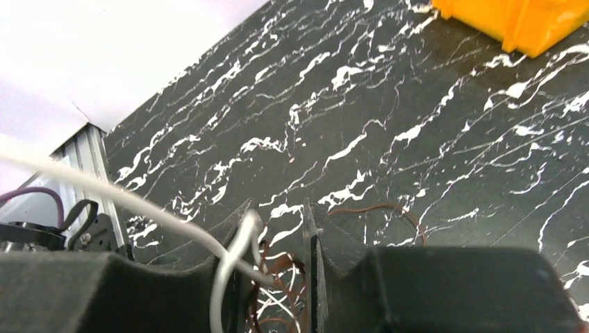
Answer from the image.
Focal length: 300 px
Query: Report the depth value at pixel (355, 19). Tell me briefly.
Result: Pixel (355, 19) has a depth from the camera of 43.2 centimetres.
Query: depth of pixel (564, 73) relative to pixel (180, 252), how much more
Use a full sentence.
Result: The depth offset of pixel (564, 73) relative to pixel (180, 252) is 20.7 centimetres.
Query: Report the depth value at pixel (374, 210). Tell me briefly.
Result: The z-distance from the camera to pixel (374, 210) is 29.5 centimetres.
